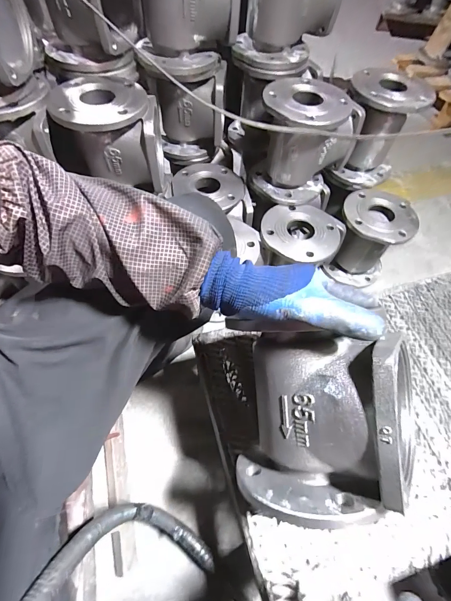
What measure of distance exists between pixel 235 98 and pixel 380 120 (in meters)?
0.36

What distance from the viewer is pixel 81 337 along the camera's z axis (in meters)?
0.32

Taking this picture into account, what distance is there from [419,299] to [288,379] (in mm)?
435

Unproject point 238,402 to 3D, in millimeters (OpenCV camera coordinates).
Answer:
(21, 165, 482)

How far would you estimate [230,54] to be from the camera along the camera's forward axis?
25.61 inches

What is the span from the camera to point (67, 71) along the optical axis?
607mm

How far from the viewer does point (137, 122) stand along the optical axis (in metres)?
0.56

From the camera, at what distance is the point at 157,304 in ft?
0.93

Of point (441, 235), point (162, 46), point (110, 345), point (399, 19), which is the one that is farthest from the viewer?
point (399, 19)

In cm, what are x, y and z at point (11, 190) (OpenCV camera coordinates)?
(-15.7, -8.1, 21.9)

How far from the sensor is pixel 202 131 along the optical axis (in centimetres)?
74.2

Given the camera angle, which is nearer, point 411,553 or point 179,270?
point 179,270

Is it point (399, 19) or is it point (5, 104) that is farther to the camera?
point (399, 19)

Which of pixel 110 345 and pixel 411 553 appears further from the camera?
pixel 411 553

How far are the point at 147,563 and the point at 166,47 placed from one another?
1.00 metres

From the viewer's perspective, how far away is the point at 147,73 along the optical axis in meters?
0.64

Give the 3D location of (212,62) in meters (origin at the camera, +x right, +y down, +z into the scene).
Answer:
(-0.027, -0.514, 0.640)

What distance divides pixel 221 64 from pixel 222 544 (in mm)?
981

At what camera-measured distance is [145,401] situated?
25.91 inches

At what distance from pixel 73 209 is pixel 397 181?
1158 mm

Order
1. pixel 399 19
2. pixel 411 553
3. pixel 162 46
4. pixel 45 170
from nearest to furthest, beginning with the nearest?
pixel 45 170
pixel 411 553
pixel 162 46
pixel 399 19

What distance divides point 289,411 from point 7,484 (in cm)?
26.8

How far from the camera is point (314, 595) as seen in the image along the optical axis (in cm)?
35.9
